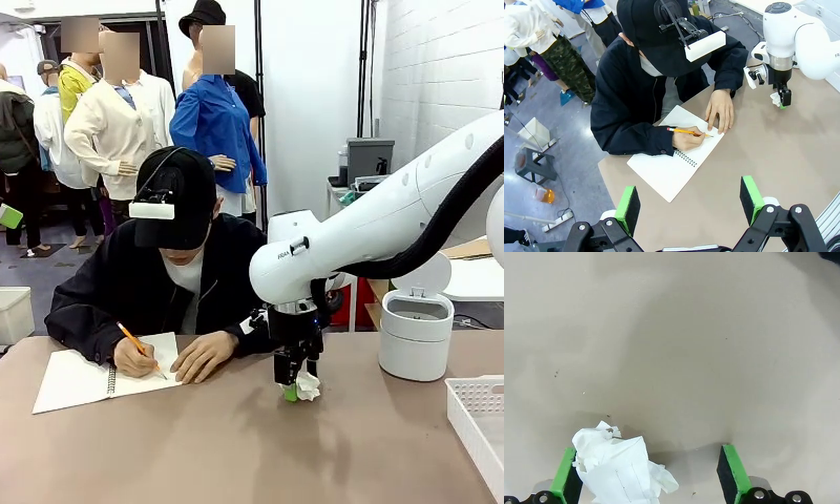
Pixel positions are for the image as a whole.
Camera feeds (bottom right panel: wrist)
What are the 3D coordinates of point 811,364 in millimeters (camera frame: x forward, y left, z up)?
(112, -72, 8)

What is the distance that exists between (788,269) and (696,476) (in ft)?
0.440

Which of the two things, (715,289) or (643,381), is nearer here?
(715,289)

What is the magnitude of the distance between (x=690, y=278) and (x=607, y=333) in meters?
0.045

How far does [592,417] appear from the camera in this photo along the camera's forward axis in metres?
0.132

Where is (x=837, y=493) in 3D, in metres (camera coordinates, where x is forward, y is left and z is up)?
(0.169, -0.153, -0.103)

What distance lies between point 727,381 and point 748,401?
17 mm

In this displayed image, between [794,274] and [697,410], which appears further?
[697,410]

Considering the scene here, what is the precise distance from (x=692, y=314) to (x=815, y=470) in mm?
145

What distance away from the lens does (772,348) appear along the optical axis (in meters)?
0.109

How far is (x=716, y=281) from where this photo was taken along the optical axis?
0.096 metres

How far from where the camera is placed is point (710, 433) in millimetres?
134

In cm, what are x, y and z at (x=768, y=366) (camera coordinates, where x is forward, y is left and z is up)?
(11.3, -4.7, 0.6)

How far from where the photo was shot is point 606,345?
11.1 cm

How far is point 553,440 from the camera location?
0.468ft

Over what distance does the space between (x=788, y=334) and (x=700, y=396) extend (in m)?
0.054

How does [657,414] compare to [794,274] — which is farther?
[657,414]

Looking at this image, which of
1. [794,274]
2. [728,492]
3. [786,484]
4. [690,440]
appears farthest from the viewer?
[786,484]

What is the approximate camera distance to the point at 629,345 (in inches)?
4.36

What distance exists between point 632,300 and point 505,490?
0.221 m

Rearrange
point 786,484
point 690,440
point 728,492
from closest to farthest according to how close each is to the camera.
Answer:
point 728,492, point 690,440, point 786,484

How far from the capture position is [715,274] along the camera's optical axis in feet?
0.310

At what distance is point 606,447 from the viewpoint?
10.0 cm
